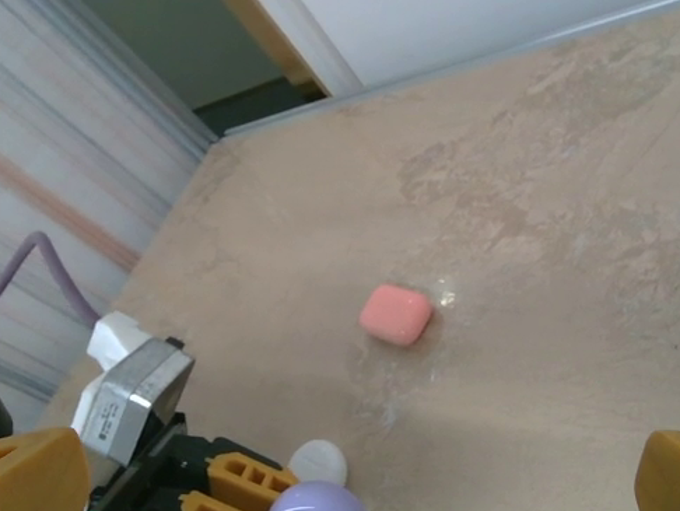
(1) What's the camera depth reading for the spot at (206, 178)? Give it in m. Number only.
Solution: 0.871
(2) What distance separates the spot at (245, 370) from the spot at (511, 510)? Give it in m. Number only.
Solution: 0.293
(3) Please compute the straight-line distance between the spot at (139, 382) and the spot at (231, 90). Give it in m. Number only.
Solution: 3.337
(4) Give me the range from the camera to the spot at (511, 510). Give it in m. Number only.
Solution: 0.310
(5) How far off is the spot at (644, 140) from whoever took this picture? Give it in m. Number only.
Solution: 0.407
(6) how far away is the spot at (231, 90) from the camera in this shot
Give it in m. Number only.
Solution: 3.344
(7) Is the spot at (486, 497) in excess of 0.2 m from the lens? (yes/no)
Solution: yes
